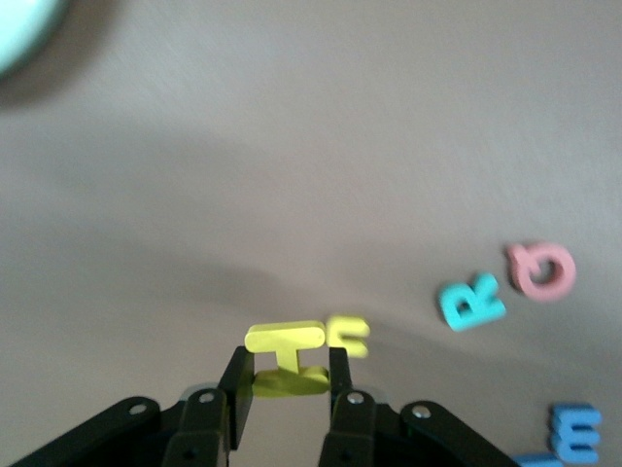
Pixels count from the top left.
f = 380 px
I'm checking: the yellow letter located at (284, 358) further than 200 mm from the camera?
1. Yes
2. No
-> 2
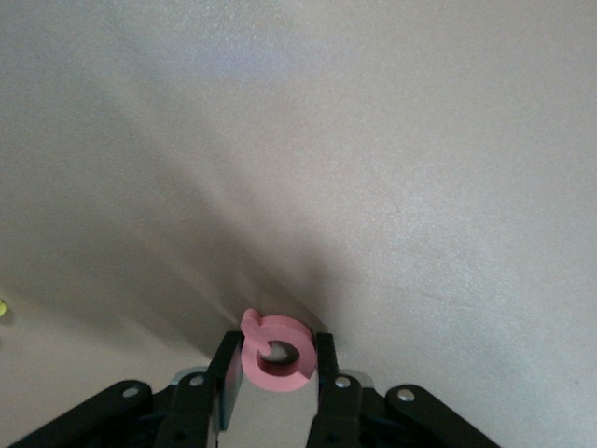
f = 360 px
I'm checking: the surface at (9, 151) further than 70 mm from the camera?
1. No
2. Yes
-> 2
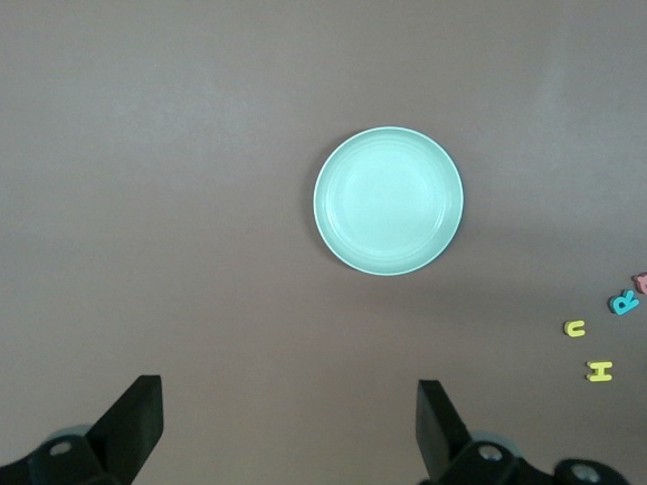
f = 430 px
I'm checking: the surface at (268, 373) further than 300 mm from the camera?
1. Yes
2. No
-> 1
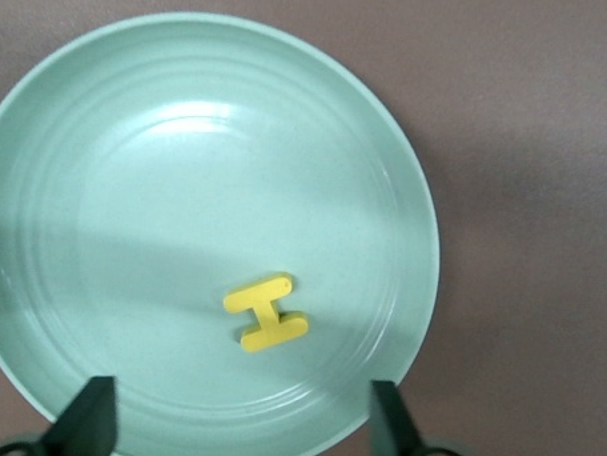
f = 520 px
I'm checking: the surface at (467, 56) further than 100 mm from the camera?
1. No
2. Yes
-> 2
